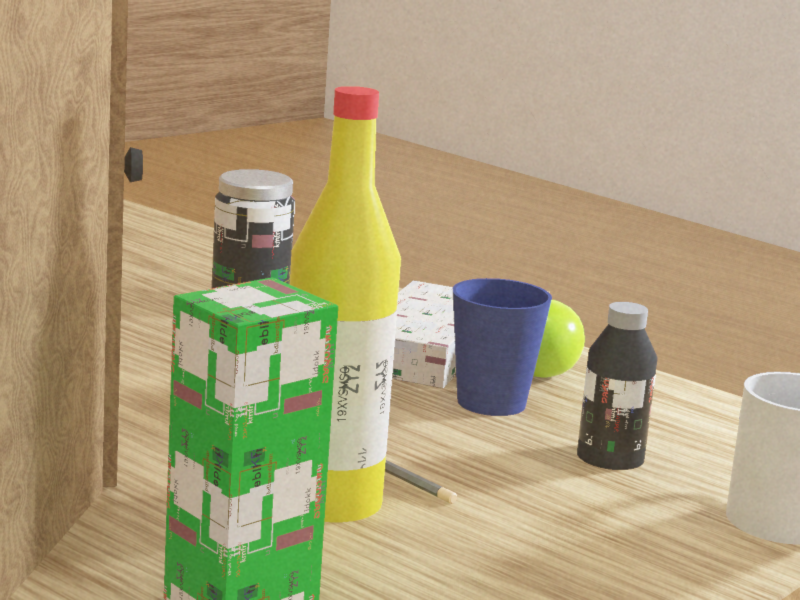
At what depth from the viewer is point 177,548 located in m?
1.006

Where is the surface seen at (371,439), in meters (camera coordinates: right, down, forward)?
(-0.020, 0.098, 1.158)

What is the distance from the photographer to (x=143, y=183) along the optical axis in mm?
4466

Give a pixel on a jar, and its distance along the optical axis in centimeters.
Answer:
(252, 227), 153.6 centimeters

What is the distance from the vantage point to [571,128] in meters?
4.752

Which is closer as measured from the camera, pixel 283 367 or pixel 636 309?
pixel 283 367

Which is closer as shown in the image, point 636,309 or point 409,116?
point 636,309

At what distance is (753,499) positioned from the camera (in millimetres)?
1191

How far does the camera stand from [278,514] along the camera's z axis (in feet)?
3.233

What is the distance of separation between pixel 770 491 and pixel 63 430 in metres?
0.498

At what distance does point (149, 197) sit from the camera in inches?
170.46

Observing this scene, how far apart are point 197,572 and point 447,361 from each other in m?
0.483

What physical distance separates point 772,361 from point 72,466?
2.523 meters

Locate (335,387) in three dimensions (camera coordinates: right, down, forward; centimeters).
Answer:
(-4.4, 6.0, 113.5)

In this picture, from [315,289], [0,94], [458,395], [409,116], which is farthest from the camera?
[409,116]

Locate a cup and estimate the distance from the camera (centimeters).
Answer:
[497, 342], 135.5 centimeters

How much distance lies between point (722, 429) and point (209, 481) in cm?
57.2

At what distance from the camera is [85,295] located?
3.605ft

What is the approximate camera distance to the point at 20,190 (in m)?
0.965
